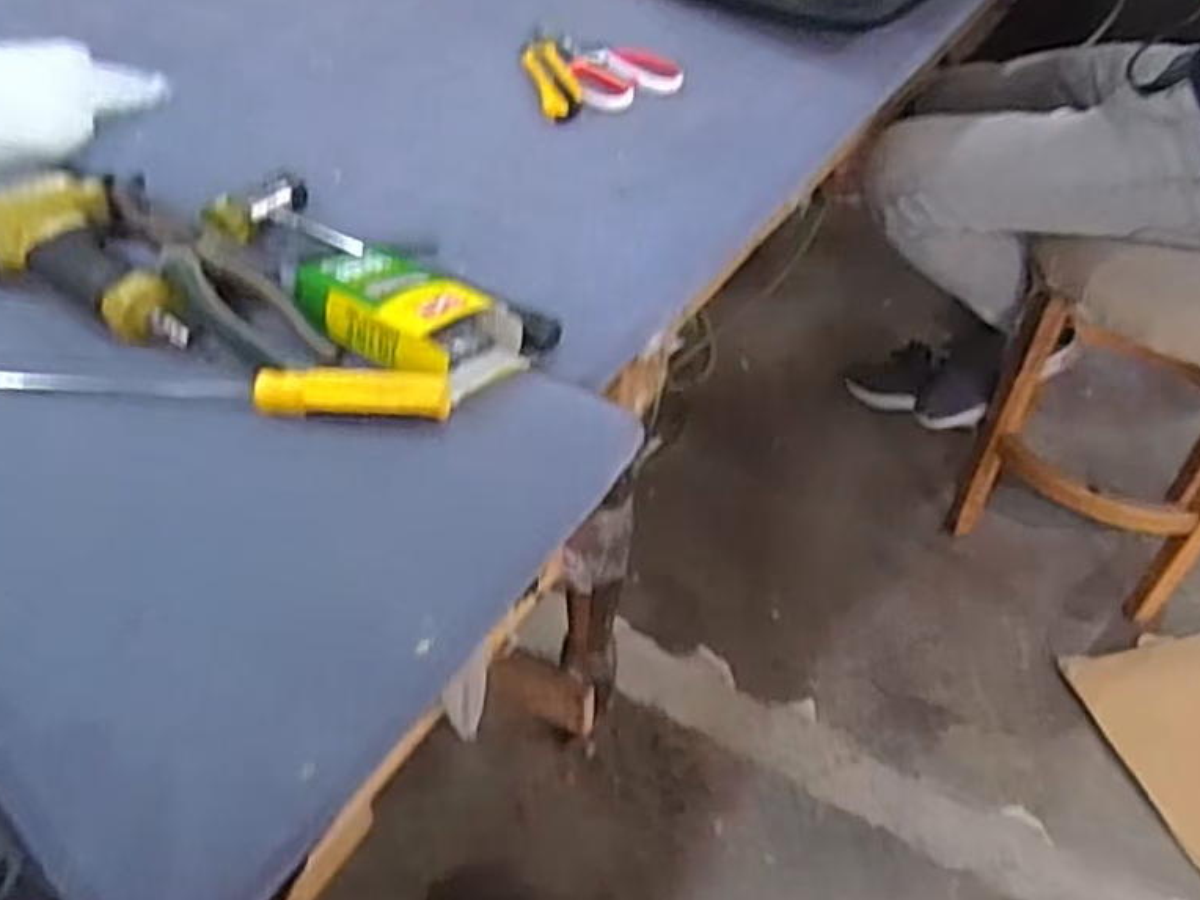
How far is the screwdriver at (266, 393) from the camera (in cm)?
61.4
